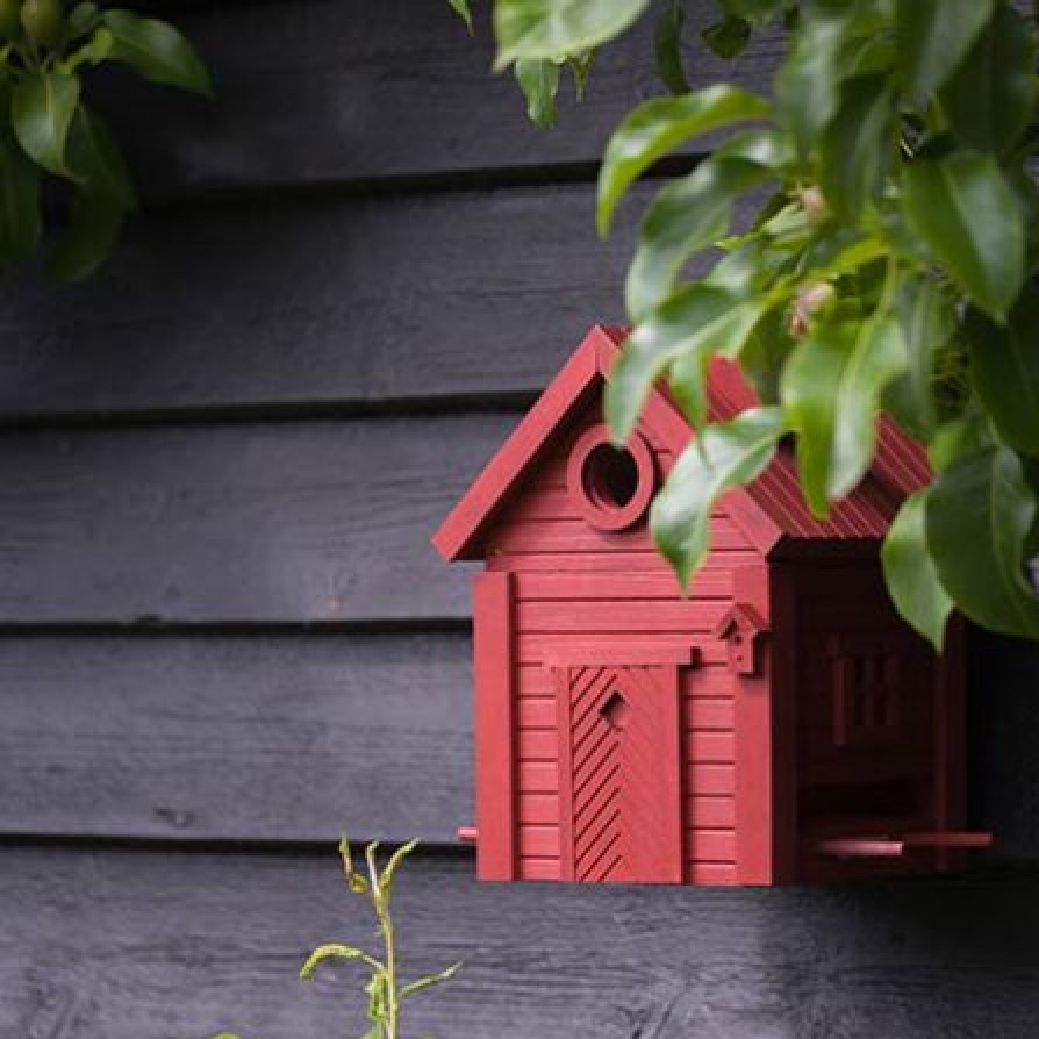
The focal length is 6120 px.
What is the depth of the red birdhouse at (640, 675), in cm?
267.7
